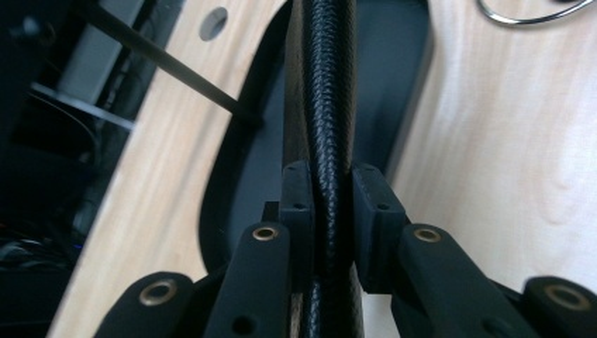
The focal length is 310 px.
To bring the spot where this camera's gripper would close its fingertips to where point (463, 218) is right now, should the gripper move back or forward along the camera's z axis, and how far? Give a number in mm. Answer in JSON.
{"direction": "forward", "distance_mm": 83}

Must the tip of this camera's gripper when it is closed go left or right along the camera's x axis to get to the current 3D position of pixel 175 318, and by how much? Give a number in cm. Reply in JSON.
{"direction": "left", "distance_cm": 3.1}

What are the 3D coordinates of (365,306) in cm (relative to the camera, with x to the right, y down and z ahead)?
(4.7, 9.6, 21.4)

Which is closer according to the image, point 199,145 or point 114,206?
point 199,145

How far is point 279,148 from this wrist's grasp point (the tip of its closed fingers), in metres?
0.176

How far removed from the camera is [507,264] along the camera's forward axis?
0.179m

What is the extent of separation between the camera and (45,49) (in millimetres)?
140

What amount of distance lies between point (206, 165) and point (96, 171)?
1455mm

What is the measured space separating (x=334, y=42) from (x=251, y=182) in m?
0.195

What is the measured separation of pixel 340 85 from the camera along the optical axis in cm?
11.2

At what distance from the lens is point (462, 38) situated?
226 mm

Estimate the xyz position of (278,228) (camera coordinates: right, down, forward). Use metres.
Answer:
(-0.005, 0.014, 0.074)

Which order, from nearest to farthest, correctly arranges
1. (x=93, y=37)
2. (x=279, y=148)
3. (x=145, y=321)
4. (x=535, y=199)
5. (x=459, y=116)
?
1. (x=145, y=321)
2. (x=535, y=199)
3. (x=459, y=116)
4. (x=279, y=148)
5. (x=93, y=37)

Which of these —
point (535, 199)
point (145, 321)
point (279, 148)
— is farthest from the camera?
point (279, 148)

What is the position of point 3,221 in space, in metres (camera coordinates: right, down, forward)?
(-1.298, 0.231, 1.335)

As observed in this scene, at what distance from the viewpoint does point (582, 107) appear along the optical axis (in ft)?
0.589

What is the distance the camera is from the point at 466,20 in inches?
8.94

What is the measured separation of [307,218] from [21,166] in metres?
1.673

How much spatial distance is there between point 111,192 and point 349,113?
1.344ft

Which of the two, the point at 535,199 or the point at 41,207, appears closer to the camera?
the point at 535,199

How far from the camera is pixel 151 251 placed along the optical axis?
340 mm

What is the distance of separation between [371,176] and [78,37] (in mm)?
1744

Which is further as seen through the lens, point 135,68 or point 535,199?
point 135,68

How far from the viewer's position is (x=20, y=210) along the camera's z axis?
53.24 inches

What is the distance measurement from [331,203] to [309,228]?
2.0 cm

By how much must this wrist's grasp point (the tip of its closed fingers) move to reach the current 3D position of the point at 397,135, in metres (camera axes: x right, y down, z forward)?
(0.062, -0.032, 0.109)

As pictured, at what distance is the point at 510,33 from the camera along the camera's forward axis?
0.210m
